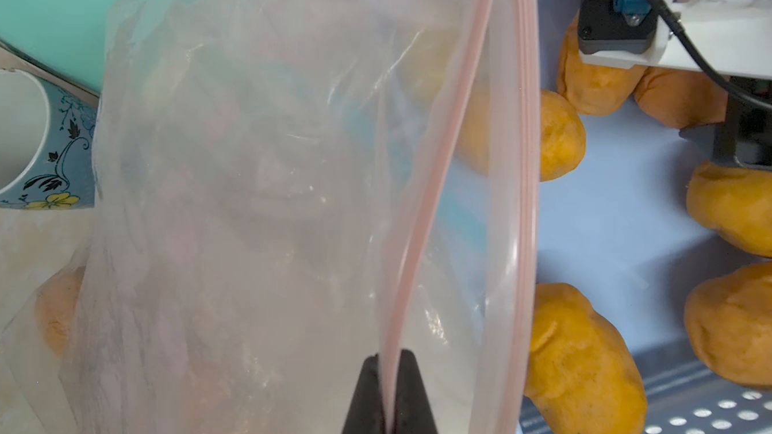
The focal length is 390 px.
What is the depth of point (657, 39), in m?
0.18
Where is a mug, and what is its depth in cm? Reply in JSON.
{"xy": [16, 127], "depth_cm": 25.9}
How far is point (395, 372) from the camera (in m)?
0.08
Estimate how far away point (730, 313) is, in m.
0.21
